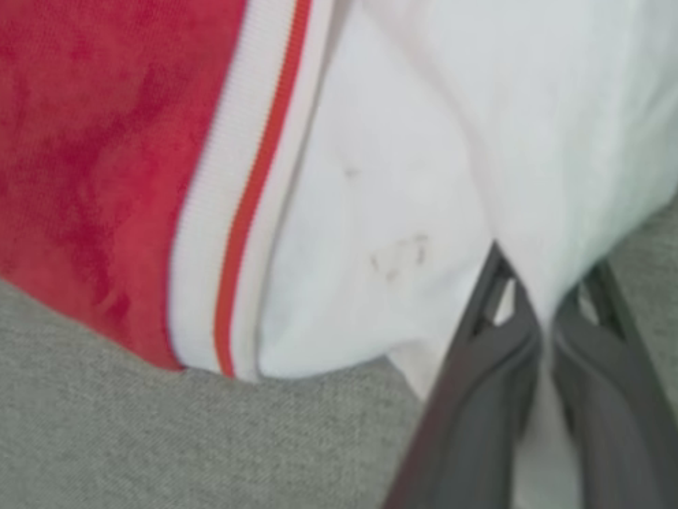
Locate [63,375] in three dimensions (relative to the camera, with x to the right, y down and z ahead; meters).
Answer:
(-0.066, 0.029, 0.191)

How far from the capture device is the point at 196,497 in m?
0.174

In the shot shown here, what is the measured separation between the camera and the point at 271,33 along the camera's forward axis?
13.8cm

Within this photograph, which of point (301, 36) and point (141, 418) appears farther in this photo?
point (141, 418)

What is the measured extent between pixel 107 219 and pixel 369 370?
0.070 meters

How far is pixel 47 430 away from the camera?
200 millimetres

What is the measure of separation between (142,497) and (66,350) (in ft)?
0.132

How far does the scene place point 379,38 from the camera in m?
0.126

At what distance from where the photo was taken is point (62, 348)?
18.9 cm

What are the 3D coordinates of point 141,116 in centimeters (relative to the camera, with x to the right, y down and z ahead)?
(-4.2, -3.1, 16.2)

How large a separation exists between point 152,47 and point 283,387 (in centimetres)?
7.9

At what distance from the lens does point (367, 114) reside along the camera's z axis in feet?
0.420

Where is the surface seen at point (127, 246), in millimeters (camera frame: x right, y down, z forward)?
(-45, -2, 164)

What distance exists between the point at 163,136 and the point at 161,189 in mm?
12

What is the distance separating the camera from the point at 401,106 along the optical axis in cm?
12.1

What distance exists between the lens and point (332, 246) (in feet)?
0.445

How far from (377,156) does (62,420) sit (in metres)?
0.117

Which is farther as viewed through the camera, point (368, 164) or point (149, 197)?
point (149, 197)

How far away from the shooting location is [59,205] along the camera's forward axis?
6.84 inches
